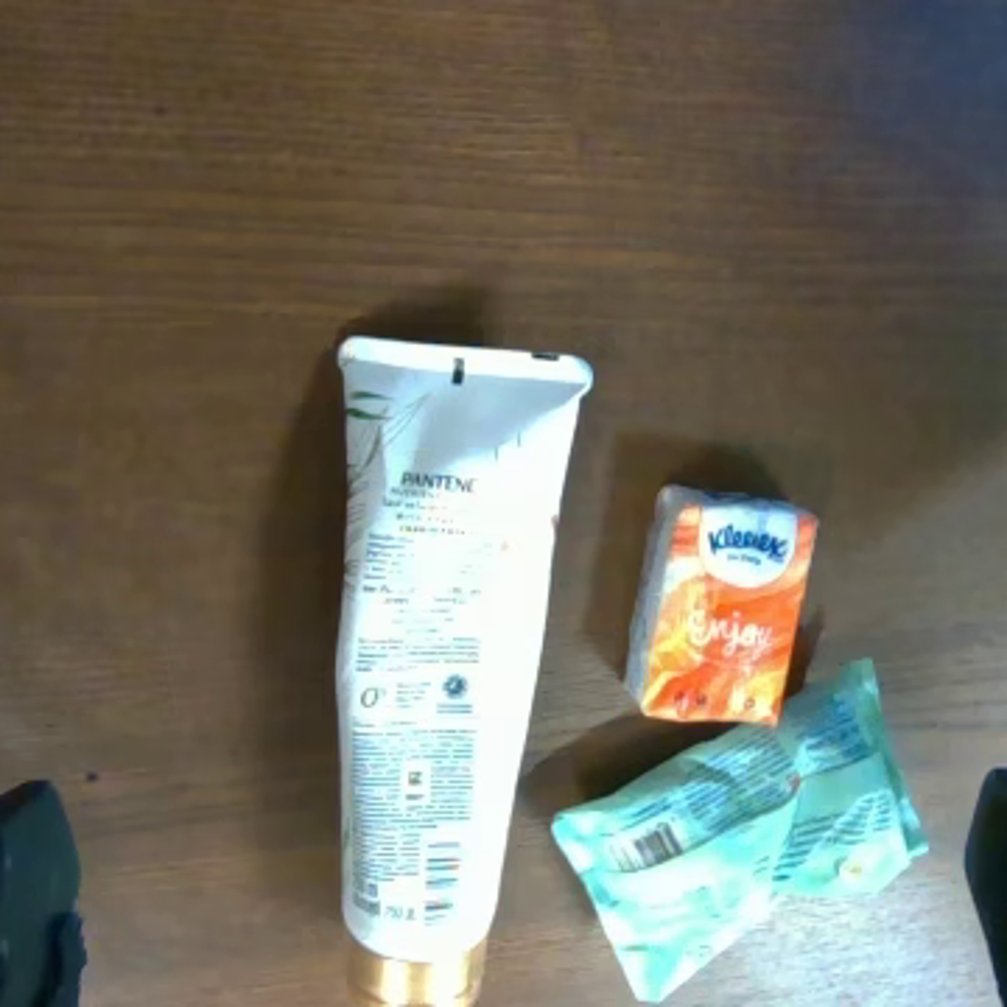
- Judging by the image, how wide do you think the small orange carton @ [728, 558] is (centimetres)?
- Somewhere near 5.3 cm.
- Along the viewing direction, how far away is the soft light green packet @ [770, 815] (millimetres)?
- I'd estimate 311 mm.
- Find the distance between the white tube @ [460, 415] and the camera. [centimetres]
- It's roughly 26.3 cm from the lens.
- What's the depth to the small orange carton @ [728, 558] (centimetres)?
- 29.3 cm or so.
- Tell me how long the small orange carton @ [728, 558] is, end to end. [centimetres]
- I'd put the small orange carton @ [728, 558] at 7.6 cm.
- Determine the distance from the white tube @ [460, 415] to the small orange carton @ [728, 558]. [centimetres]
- ~9.9 cm
